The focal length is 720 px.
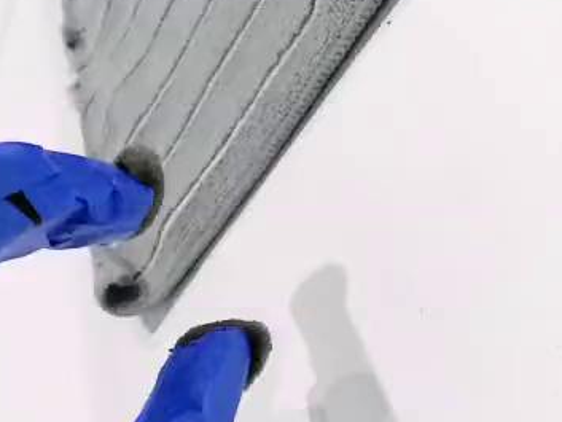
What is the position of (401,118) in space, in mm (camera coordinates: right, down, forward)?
(23, -18, 138)

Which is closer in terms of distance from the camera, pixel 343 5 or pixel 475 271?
pixel 475 271

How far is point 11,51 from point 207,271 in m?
0.29

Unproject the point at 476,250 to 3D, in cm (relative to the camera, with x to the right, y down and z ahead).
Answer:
(3.2, 0.7, 11.8)

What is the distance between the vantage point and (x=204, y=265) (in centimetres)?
19.4

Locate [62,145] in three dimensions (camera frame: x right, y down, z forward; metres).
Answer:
(-0.094, -0.028, 0.314)

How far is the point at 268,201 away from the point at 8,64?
0.999ft

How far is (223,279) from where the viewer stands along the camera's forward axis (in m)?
0.18

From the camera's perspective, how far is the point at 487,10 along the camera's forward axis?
12.4 centimetres

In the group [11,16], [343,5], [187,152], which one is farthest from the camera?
[11,16]

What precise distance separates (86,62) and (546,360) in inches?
9.50

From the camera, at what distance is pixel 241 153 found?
18.1cm

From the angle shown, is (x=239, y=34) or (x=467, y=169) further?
(x=239, y=34)

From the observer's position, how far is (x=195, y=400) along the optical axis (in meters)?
0.11

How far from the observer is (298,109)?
164 millimetres

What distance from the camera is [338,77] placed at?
157 millimetres

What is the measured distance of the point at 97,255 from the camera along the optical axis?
0.794ft

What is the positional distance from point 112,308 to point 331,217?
0.09 m

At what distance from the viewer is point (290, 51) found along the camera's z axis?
0.17m

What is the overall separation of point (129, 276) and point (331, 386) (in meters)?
0.10

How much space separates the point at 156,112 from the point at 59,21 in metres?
0.15

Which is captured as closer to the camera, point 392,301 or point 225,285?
point 392,301

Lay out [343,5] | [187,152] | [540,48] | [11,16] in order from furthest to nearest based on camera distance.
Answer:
[11,16], [187,152], [343,5], [540,48]
